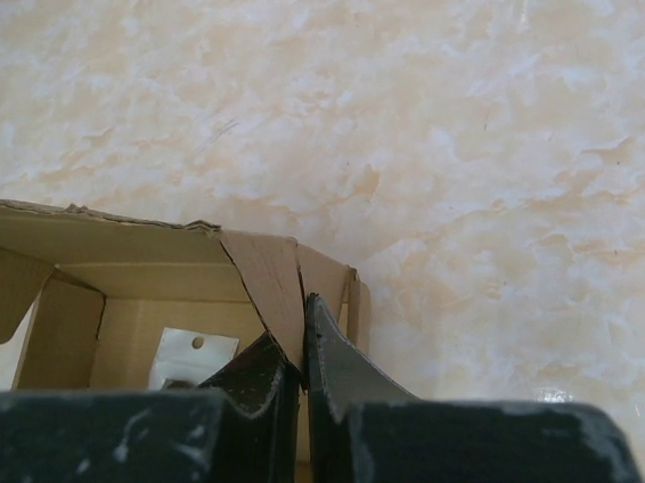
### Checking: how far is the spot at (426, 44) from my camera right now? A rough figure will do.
304 mm.

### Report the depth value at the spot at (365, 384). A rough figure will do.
80 mm.

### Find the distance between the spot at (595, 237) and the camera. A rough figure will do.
241 mm.

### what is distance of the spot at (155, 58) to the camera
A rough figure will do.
357 mm.

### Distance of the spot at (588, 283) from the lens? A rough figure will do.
234 mm.

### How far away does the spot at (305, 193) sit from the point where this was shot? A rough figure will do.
288 mm.

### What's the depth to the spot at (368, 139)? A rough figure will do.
290 mm.

